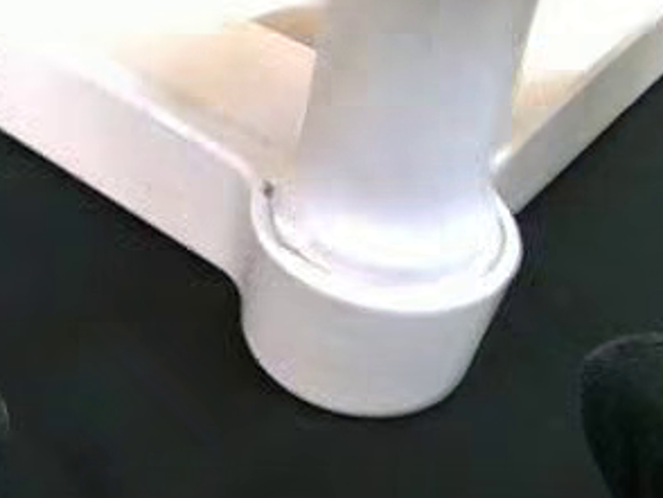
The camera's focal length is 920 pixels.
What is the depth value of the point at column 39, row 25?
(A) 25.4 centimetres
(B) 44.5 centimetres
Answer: A
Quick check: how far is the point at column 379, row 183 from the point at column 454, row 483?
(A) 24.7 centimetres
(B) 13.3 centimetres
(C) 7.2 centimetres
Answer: C
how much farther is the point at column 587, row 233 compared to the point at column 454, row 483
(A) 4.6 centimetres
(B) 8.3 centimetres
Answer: B
